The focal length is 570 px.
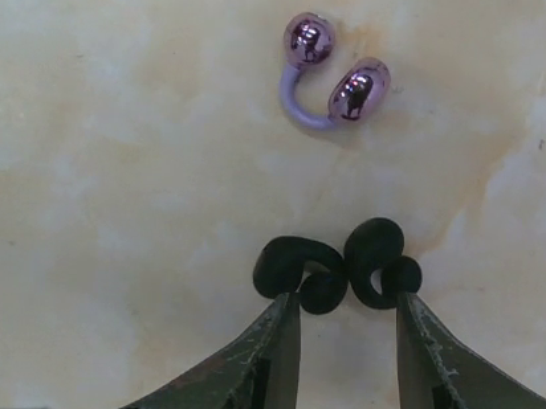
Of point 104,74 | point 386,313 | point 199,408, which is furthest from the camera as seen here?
point 386,313

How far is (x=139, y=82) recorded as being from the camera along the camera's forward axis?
0.152 m

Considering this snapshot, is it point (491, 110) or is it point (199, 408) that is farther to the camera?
point (491, 110)

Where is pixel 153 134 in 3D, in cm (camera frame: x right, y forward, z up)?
(-3.0, 15.6, 1.8)

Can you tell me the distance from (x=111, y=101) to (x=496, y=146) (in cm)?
10.5

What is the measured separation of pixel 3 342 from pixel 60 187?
0.160ft

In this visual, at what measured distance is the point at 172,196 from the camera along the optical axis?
161mm

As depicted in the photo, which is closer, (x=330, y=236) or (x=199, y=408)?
(x=199, y=408)

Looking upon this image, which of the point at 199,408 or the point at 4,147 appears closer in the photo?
the point at 199,408

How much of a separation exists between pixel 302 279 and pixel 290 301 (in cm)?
2.3

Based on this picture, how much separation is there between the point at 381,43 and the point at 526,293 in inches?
3.62

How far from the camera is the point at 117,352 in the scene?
6.82 inches

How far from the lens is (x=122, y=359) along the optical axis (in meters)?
0.174

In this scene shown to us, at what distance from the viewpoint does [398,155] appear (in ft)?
0.524

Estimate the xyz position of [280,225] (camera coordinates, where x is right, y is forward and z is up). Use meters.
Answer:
(0.003, 0.164, -0.006)

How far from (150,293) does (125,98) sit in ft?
0.177

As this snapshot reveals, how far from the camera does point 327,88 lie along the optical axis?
6.01 inches

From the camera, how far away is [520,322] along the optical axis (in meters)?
0.178

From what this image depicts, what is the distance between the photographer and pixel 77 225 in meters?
0.162

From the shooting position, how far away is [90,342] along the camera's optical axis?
0.172 meters

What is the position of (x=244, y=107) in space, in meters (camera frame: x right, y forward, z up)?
(-0.007, 0.155, 0.025)

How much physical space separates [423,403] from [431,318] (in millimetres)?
33

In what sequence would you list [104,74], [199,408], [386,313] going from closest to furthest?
1. [199,408]
2. [104,74]
3. [386,313]
